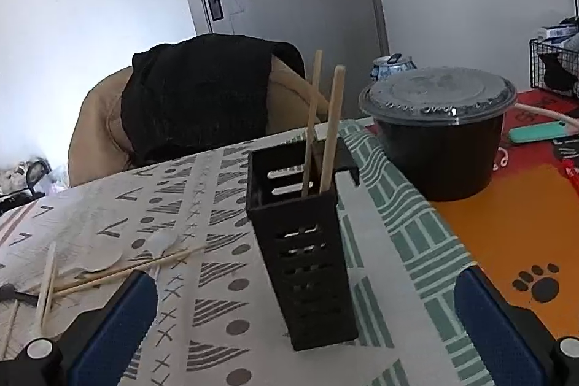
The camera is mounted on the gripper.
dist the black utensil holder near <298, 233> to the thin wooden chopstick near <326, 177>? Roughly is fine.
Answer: About 35 millimeters.
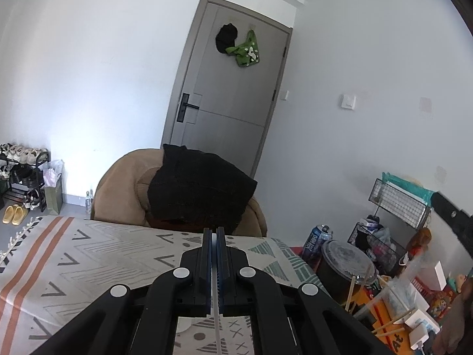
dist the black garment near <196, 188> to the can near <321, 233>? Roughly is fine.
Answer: About 357 millimeters.
